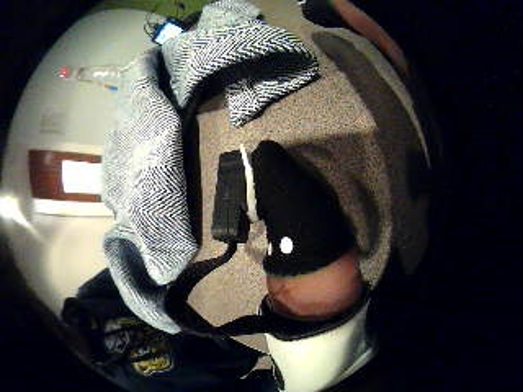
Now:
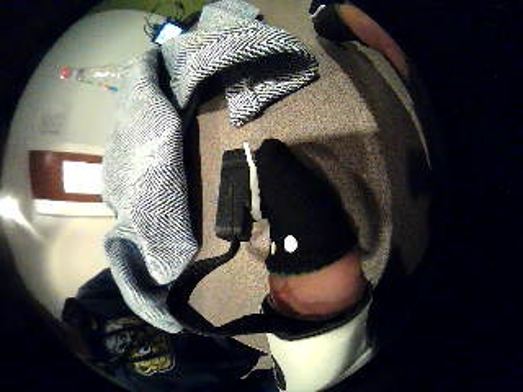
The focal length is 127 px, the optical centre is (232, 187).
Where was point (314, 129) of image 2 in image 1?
moved
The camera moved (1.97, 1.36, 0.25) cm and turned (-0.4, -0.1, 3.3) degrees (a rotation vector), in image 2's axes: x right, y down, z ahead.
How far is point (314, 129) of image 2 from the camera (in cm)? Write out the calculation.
Same point in image 1: it moved, so can't triangulate
Depth ≈ 9.0 cm
